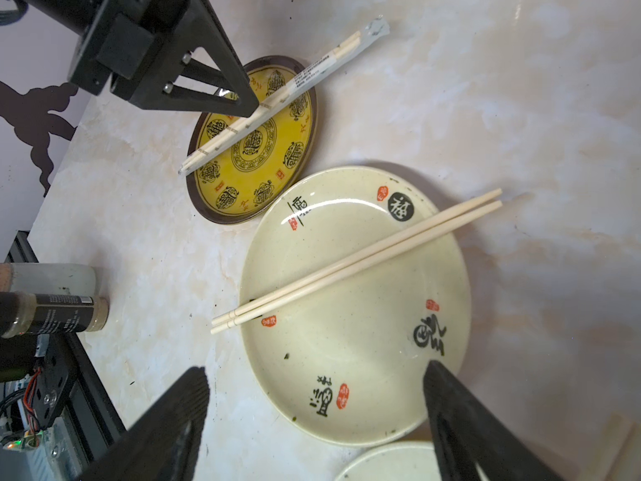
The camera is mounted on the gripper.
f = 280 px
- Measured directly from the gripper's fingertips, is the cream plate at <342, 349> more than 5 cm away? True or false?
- True.
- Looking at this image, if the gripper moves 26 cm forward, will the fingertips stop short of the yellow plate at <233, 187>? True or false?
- False.
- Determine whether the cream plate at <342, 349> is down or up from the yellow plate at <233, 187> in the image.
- Down.
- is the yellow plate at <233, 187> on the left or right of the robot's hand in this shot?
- Left.
